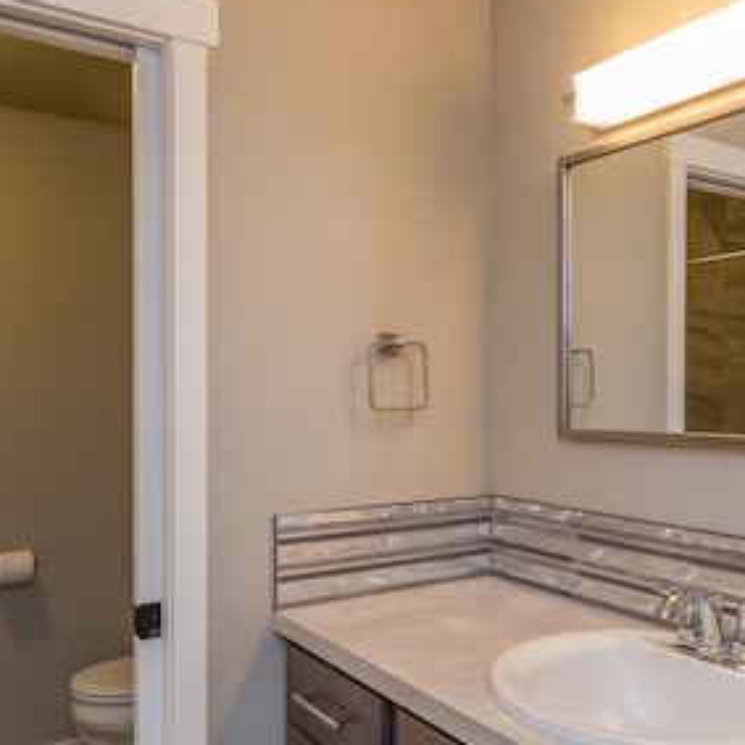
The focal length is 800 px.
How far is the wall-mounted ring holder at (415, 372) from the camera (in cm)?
183.9
